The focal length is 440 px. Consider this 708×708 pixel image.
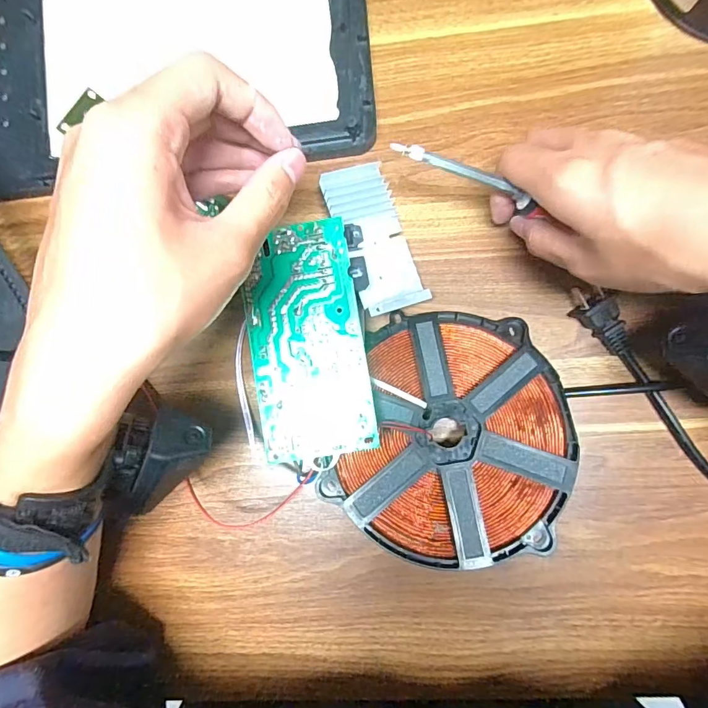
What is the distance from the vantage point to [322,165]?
12.53 inches

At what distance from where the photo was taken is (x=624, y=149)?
203mm

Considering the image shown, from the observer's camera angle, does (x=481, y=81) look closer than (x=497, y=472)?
No

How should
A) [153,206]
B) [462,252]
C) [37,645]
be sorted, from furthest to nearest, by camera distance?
[462,252] → [37,645] → [153,206]

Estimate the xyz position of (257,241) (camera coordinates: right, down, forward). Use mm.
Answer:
(-42, -48, 189)

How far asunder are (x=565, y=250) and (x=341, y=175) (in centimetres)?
15.4

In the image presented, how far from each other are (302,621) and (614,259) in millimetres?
298

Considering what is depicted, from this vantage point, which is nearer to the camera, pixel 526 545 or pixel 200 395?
pixel 526 545

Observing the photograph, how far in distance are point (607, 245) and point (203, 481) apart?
0.959 ft

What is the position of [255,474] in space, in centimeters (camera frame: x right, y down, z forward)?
(-7.1, 8.6, 31.4)

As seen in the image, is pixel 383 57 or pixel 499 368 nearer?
pixel 499 368

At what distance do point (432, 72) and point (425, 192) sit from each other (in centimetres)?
9.0

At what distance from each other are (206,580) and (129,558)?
5.9 centimetres

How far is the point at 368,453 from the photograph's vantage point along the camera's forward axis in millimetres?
289

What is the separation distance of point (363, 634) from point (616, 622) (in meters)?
0.166

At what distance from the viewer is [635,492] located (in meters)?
0.291

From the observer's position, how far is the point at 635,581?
11.31 inches

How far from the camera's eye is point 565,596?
0.291m

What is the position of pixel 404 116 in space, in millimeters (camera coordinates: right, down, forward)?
(37, -176, 325)

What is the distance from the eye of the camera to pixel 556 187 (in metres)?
0.219

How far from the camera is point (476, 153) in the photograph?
318 millimetres

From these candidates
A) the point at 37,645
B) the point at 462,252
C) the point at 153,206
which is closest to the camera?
the point at 153,206

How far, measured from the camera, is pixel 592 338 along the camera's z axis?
301mm
